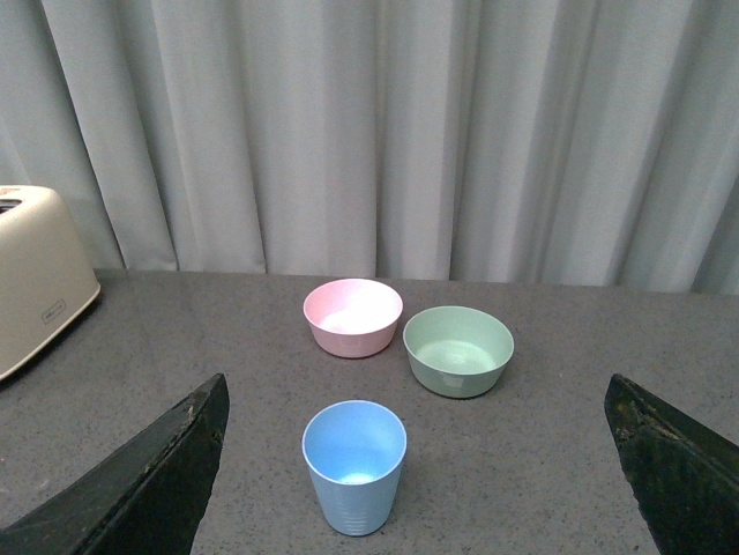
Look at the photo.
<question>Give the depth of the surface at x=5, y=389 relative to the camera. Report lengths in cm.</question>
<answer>~49.6 cm</answer>
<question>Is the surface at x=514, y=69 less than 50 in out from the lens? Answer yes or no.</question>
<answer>yes</answer>
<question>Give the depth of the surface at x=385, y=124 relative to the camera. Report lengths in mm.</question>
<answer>~620 mm</answer>
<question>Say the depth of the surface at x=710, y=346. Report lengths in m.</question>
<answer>~0.557 m</answer>
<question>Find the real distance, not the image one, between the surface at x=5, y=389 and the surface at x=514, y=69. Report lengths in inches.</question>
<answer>~27.3 in</answer>
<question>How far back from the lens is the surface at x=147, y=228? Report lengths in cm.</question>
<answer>~67.0 cm</answer>
